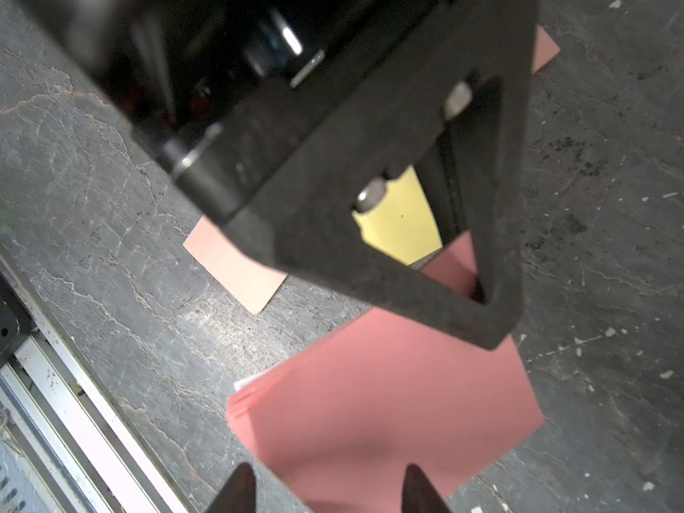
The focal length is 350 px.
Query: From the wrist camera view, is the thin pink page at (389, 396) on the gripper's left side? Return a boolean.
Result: False
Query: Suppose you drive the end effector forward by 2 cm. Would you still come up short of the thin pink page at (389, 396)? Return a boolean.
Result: False
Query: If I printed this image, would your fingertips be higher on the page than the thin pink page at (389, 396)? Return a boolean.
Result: False
